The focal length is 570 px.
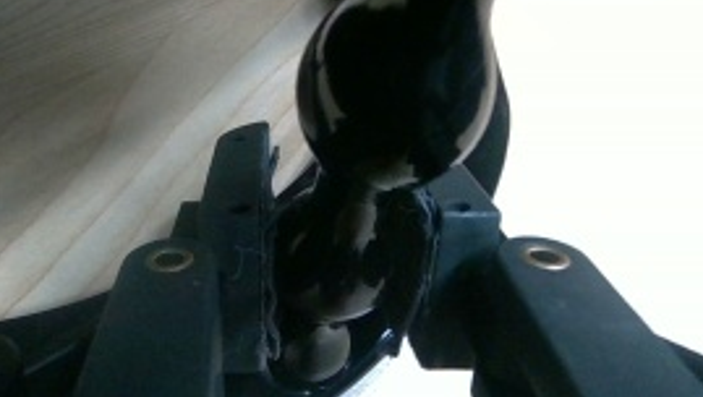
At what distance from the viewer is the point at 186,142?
14.2 cm

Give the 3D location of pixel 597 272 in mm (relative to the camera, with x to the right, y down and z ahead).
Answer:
(31, 10, 77)

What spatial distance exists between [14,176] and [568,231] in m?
0.136

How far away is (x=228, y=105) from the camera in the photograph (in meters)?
0.151

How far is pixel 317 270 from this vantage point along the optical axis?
0.089 metres

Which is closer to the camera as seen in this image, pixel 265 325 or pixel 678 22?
pixel 265 325

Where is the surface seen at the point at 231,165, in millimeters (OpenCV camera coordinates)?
(-20, -5, 93)

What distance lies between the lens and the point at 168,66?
15.5cm

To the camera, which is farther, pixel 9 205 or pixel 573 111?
pixel 573 111

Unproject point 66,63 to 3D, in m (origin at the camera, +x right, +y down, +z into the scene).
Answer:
(-0.079, -0.037, 0.148)

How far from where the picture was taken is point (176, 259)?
7.5cm

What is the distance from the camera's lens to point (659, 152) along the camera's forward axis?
0.567ft

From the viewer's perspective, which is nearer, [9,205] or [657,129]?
[9,205]

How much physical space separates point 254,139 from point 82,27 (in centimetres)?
9.3

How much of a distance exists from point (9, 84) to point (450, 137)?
127 millimetres

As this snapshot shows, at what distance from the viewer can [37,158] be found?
0.130 m

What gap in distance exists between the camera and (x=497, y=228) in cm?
8.3

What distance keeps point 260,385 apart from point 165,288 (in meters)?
0.033

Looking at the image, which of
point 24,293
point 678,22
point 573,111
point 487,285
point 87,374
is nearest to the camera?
point 87,374

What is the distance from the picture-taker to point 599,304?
71mm

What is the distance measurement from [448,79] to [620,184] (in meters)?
0.116

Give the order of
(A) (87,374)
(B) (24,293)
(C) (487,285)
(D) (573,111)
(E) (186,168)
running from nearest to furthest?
(A) (87,374) → (C) (487,285) → (B) (24,293) → (E) (186,168) → (D) (573,111)
